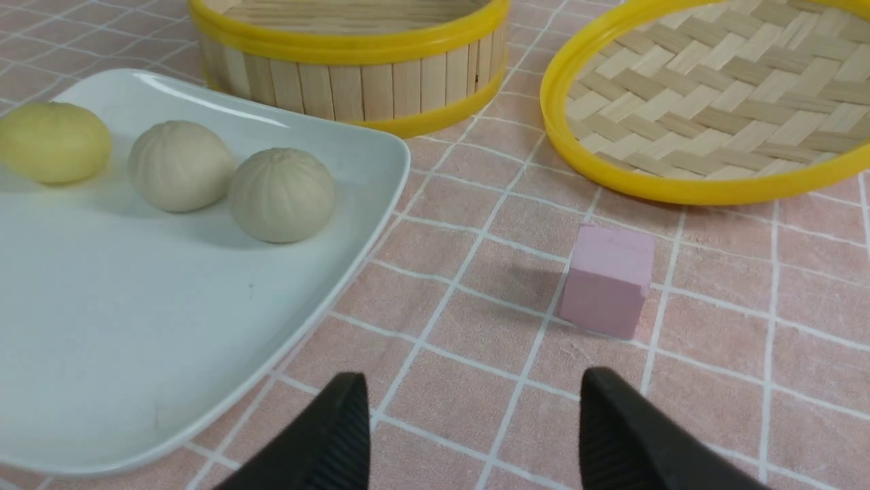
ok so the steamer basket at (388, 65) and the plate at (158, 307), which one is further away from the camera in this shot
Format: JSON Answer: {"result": "steamer basket"}
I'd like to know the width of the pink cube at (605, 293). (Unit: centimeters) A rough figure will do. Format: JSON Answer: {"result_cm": 3}
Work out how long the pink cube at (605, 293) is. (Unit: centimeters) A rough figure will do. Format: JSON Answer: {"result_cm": 5}
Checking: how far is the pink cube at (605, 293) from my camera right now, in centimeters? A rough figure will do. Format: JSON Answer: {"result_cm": 27}
